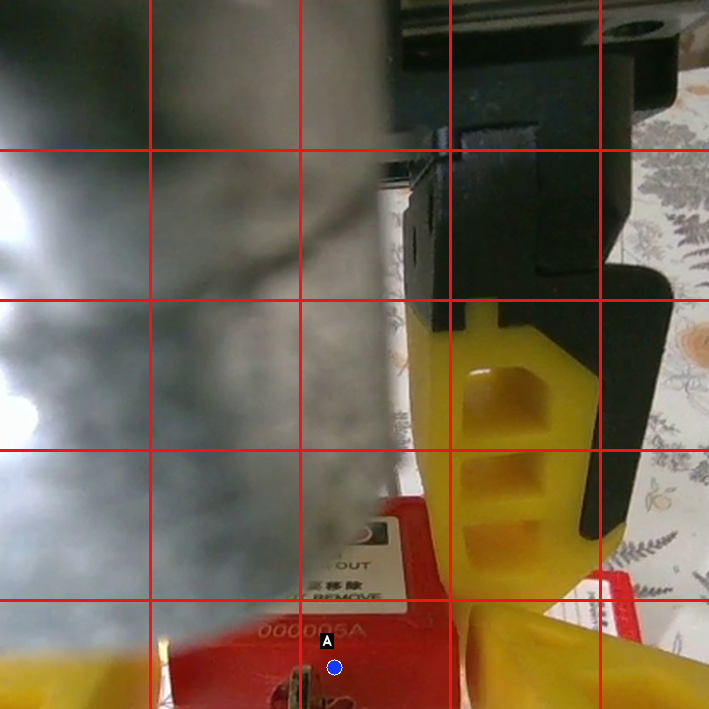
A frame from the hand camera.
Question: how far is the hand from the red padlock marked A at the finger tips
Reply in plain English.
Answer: Distance from the fingertips to the red padlock marked A: 0.3 inches.

